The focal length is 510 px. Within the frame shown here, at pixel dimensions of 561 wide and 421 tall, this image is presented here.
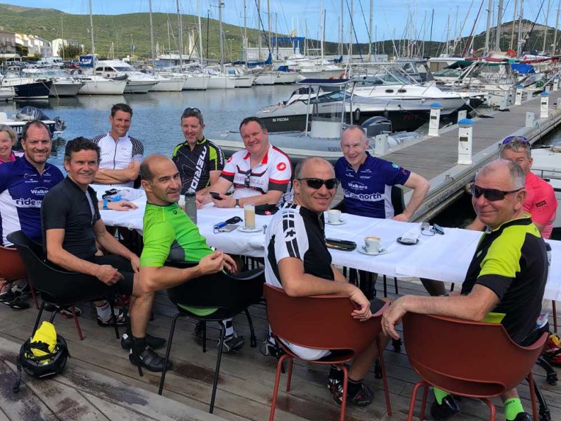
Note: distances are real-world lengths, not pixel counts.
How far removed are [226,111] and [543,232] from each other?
30.3 m

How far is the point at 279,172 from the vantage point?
4327mm

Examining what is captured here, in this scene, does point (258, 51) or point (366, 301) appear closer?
point (366, 301)

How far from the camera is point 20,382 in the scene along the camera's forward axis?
2.50 meters

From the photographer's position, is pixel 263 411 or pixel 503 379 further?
pixel 263 411

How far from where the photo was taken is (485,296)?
2.12 m

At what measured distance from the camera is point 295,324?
7.83ft

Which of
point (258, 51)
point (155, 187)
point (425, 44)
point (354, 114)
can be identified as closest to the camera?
point (155, 187)

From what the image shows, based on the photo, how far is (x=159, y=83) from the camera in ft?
145

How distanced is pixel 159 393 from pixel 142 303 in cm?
51

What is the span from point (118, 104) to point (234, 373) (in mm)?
3375

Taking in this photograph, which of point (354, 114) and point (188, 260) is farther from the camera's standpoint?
point (354, 114)

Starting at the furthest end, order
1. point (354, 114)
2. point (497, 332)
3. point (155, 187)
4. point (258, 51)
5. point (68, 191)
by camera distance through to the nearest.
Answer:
point (258, 51), point (354, 114), point (68, 191), point (155, 187), point (497, 332)

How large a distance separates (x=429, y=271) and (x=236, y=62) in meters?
59.0

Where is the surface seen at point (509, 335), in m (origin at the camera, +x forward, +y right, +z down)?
(2.19, 0.94, 0.52)

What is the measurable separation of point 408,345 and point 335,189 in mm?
789

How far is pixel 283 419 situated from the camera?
266 centimetres

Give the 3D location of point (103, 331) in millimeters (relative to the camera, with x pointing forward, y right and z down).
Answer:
(3576, -1265, 864)

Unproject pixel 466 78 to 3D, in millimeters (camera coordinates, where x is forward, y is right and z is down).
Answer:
(29681, 10637, -7594)

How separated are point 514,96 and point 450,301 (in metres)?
27.1

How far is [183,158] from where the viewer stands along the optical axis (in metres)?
4.93

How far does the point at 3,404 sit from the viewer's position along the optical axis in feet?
7.69

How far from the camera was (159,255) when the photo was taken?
259 centimetres
